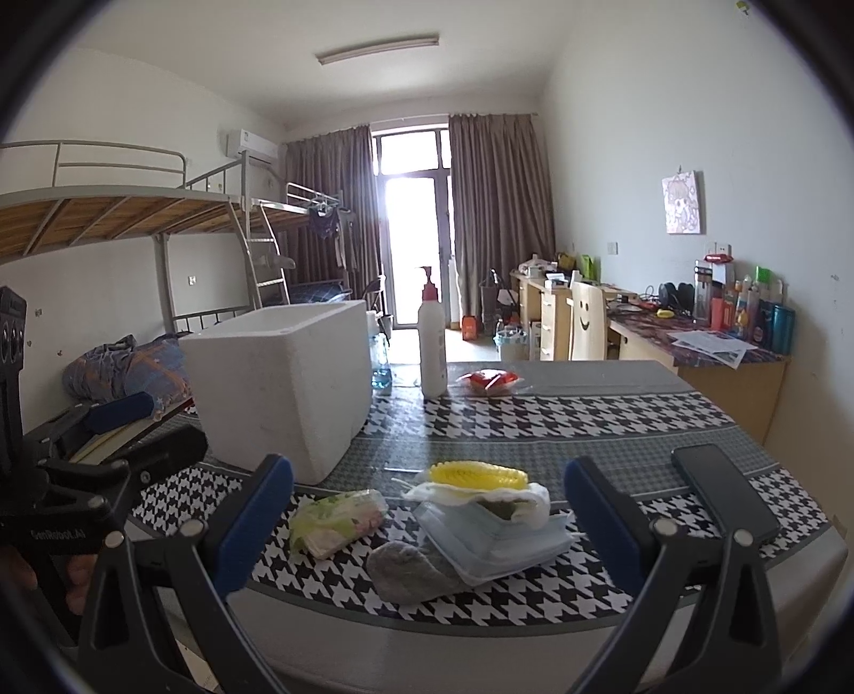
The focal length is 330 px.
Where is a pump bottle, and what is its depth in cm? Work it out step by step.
Location: (433, 342)
Edges: (428, 266), (435, 398)
Span in pixels = √((435 - 428)² + (398 - 266)²) = 132 px
Actual span ≈ 19.6 cm
Depth = focal length × actual span / span in pixels = 330 × 19.6 / 132 = 49.0 cm
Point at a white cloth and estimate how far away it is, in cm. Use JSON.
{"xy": [481, 494], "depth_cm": 17.7}
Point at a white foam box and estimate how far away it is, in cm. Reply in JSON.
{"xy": [283, 385], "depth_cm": 26.8}
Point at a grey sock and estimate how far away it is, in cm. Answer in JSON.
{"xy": [411, 572], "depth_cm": 17.7}
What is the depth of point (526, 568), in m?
0.20
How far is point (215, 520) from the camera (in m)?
0.07
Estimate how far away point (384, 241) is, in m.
3.83
